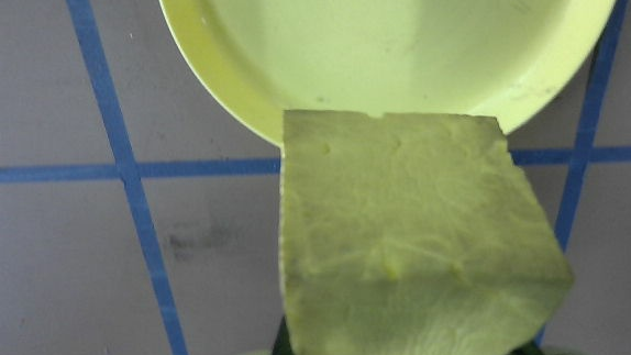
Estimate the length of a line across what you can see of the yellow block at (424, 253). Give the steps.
True size ≈ 6.1 cm
Opposite edges: (279, 253), (562, 253)
Size in pixels = 562 - 279 = 283 px
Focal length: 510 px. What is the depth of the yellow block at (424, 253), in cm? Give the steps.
Distance from the camera = focal length × true size / size in pixels = 510 × 6.1 / 283 = 11.0 cm
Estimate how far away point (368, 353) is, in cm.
11.9
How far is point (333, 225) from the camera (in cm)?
11.1
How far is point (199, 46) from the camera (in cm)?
21.4
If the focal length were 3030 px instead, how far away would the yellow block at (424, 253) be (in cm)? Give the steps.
Distance from the camera = focal length × true size / size in pixels = 3030 × 6.1 / 283 = 65.3 cm
